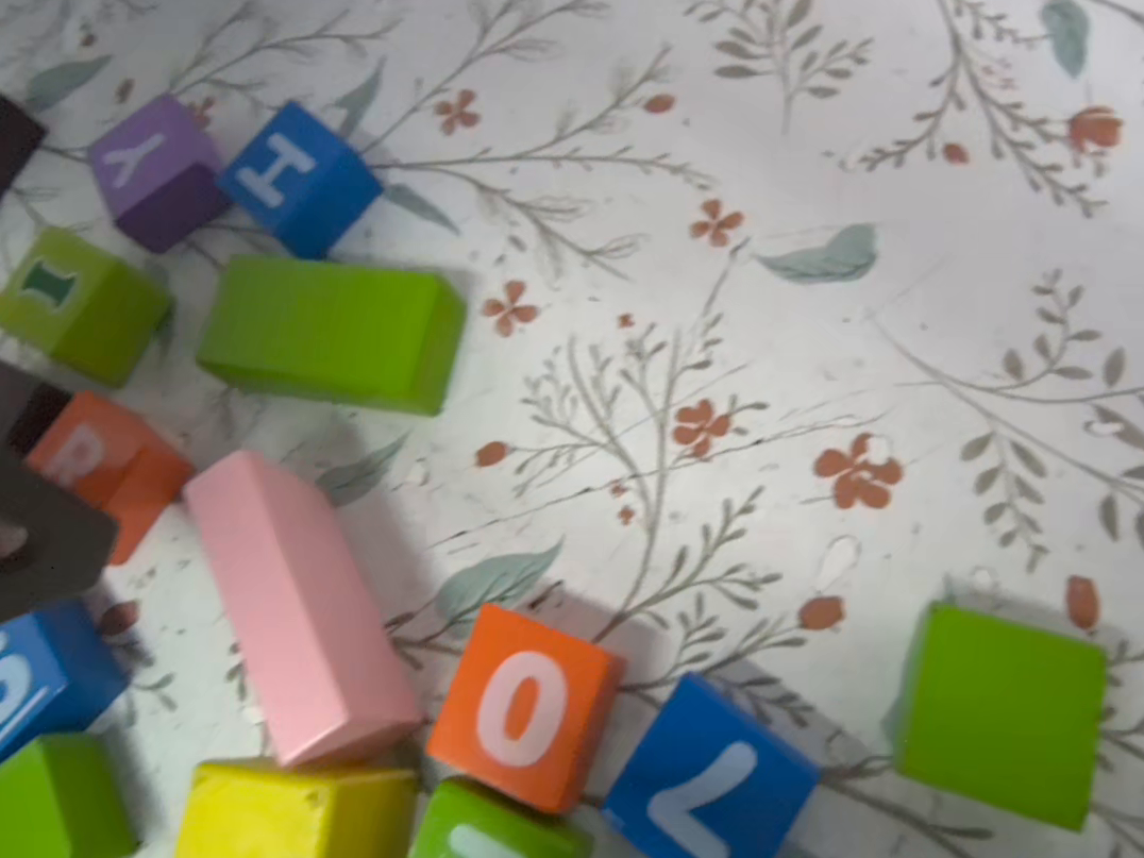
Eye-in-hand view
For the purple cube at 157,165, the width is 0.03 m.
